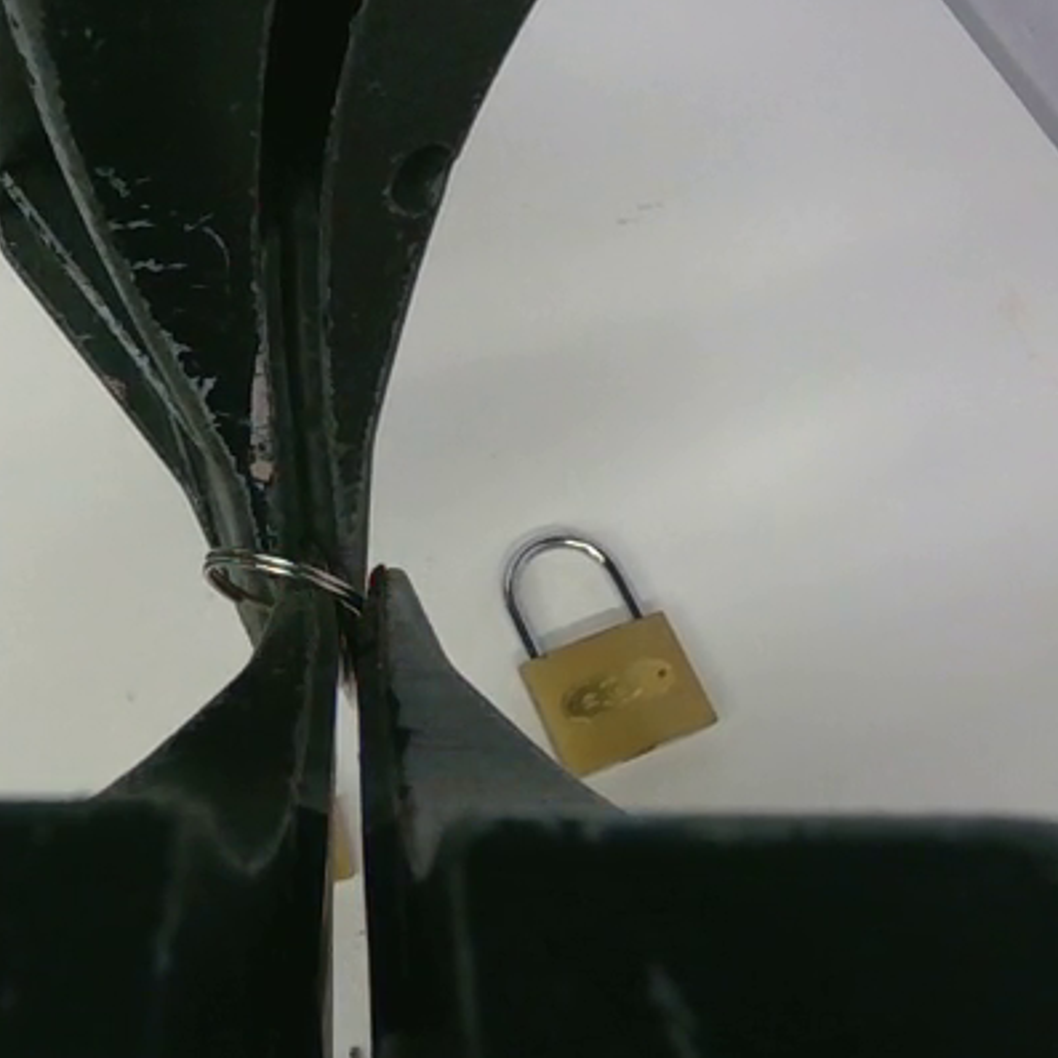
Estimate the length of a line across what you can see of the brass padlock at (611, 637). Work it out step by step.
Physical size ≈ 6.5 cm
Opposite edges: (522, 675), (662, 616)
Size in the image = √((662 − 522)² + (675 − 616)²) = 152 px
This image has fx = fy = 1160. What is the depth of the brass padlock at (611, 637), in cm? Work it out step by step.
Depth = focal length × physical size ÷ size in the image = 1160 × 6.5 ÷ 152 = 49.6 cm
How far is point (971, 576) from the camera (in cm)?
51.4
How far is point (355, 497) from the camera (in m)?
0.151
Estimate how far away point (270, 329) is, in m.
0.133
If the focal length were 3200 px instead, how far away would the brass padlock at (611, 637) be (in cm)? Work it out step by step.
Depth = focal length × physical size ÷ size in the image = 3200 × 6.5 ÷ 152 = 136.8 cm
